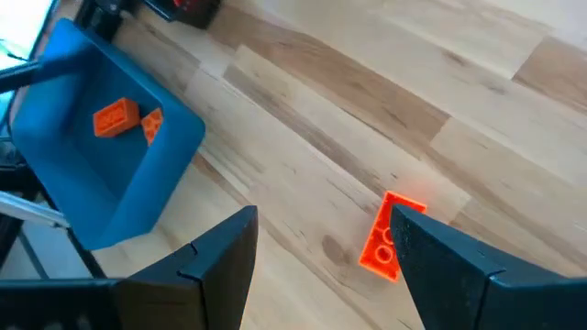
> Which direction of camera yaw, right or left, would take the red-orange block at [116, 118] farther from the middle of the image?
right
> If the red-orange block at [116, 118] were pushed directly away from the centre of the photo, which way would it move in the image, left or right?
left
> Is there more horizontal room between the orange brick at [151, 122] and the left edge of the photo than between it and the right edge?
no
